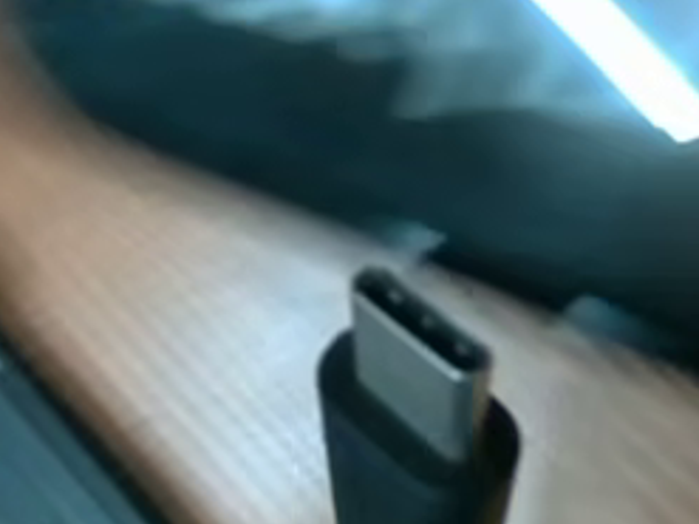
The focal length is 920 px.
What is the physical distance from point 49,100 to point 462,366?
277mm

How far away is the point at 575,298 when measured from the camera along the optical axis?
25.4cm

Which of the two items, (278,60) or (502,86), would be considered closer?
(502,86)

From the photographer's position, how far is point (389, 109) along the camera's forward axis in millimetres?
266

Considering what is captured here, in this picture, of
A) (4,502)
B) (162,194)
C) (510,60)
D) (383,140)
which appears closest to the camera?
(510,60)

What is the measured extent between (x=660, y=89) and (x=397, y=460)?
0.613 feet

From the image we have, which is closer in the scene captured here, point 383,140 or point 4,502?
point 383,140

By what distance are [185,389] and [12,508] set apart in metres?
0.085

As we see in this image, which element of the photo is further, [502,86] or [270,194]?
[270,194]

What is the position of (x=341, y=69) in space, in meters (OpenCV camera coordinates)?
(-0.002, -0.054, 0.271)

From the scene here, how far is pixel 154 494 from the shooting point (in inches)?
13.13

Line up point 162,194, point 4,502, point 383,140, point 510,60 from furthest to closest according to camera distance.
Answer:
1. point 4,502
2. point 162,194
3. point 383,140
4. point 510,60

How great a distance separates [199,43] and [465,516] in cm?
23.8

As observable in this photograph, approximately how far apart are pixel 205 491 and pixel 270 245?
9.6cm

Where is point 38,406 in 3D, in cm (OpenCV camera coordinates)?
(-10.9, 5.2, 33.1)

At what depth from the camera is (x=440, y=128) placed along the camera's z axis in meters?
0.261

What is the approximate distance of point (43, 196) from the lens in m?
0.327

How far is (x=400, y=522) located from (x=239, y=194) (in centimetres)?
22.4

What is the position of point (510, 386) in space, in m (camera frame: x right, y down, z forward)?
(0.048, 0.037, 0.268)

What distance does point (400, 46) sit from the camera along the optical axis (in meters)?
0.262

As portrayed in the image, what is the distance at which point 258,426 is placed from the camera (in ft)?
1.014

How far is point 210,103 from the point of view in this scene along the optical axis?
0.955 feet

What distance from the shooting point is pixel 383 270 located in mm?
275
